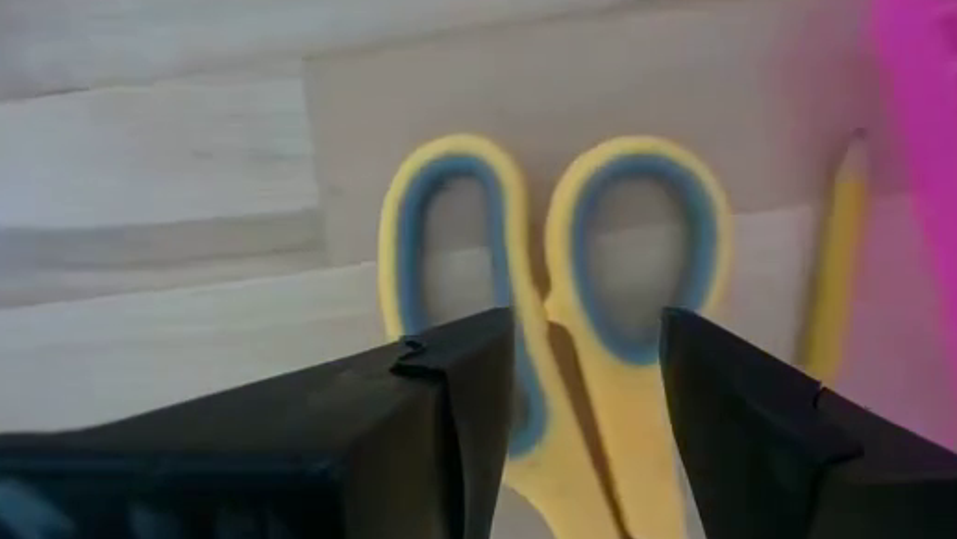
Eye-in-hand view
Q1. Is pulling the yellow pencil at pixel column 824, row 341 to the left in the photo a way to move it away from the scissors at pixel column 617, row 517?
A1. no

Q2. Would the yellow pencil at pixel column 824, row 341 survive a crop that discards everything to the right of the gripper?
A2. no

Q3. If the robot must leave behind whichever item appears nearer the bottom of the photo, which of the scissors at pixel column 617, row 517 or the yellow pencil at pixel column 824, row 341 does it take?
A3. the yellow pencil

